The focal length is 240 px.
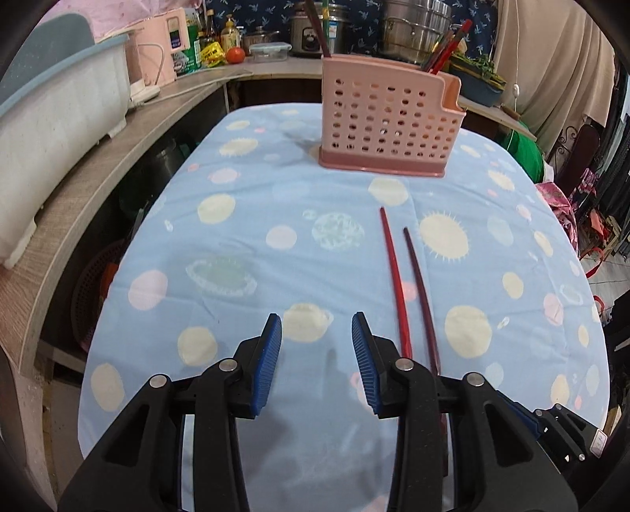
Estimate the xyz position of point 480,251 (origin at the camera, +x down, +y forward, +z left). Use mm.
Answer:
(-4, 231, -188)

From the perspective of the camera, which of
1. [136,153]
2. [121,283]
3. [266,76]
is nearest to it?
[121,283]

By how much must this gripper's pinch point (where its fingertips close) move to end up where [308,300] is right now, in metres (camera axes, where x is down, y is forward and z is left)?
(0.002, 0.067, 0.006)

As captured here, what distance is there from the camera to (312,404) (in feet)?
0.487

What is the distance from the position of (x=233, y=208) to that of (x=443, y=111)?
0.902 ft

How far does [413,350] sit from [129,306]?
260mm

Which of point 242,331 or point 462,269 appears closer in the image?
point 242,331

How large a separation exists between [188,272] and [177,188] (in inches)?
5.60

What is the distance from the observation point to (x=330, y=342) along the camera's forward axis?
17.7 cm

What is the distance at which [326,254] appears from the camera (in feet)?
0.736

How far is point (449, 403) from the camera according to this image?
0.208ft

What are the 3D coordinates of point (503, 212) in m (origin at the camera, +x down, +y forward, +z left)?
(-0.062, 0.271, -0.272)

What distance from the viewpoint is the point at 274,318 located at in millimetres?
121

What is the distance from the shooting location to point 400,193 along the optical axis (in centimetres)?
27.6

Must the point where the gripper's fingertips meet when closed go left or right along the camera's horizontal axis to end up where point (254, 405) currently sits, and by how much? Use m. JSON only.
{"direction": "left", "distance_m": 0.019}

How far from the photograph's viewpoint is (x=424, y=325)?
0.184 meters

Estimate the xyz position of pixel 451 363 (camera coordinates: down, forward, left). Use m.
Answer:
(0.089, 0.163, -0.113)

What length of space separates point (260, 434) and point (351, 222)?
211 millimetres

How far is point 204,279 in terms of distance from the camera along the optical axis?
8.03 inches

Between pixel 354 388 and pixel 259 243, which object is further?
pixel 259 243

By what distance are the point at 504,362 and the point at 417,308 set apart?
0.357 ft

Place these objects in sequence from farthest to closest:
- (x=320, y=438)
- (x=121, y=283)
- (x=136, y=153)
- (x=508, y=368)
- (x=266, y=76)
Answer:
(x=266, y=76)
(x=136, y=153)
(x=121, y=283)
(x=508, y=368)
(x=320, y=438)

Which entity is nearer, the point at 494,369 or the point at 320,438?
the point at 320,438

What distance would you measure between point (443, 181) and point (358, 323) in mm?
280

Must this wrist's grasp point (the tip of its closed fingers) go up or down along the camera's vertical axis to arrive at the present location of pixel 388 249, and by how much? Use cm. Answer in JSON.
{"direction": "up", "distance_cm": 4.0}

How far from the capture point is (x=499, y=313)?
0.614 feet

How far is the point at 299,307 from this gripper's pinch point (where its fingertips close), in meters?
0.065
